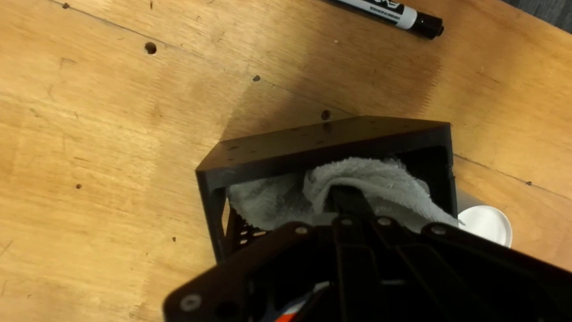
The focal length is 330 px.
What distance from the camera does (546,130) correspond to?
0.324 meters

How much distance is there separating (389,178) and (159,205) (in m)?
0.212

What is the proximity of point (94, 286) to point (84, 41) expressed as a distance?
214mm

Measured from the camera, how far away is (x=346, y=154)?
16.9cm

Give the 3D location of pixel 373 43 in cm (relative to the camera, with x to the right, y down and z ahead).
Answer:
(7.7, -10.6, 29.1)

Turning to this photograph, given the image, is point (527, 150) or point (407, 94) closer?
point (407, 94)

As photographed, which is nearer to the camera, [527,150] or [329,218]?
[329,218]

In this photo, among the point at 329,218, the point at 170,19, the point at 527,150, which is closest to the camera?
the point at 329,218

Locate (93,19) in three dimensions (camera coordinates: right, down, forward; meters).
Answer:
(-0.155, -0.115, 0.263)

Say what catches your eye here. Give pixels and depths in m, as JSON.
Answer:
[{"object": "white towel", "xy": [376, 177], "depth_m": 0.166}]

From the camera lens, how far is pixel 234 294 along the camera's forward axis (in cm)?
8.9

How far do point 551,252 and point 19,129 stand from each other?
1.716 ft

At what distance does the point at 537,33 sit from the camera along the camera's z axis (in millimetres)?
306

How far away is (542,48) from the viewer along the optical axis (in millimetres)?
309

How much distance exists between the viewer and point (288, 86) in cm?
28.9

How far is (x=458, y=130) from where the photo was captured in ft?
1.030

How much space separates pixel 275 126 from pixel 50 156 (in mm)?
191

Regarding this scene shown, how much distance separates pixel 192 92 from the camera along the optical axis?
28.1 cm
